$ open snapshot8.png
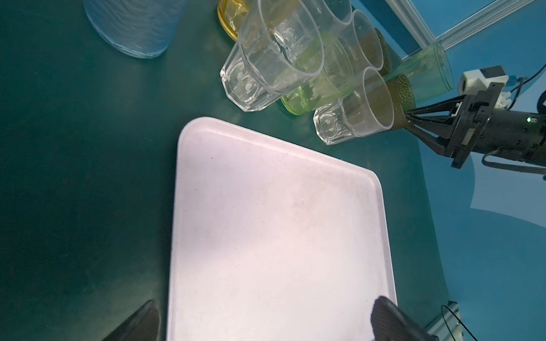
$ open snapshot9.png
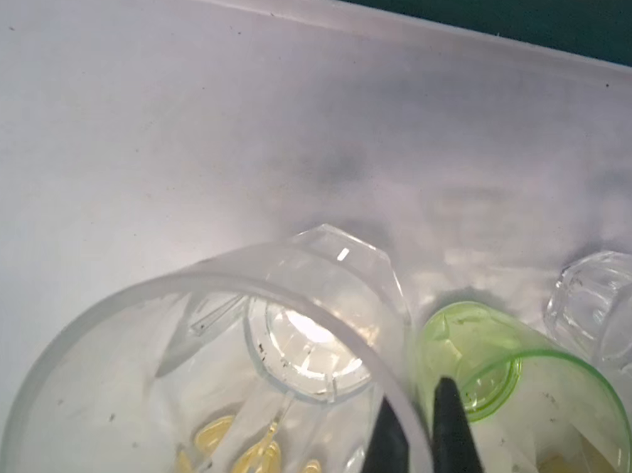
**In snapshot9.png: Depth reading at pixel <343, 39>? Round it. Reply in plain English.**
Depth: 20 cm.

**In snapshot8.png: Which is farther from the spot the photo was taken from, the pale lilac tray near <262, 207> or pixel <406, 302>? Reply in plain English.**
Pixel <406, 302> sits farther back.

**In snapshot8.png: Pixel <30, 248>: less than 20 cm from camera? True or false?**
True

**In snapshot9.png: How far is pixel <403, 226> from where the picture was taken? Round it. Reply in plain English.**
It's about 21 cm away.

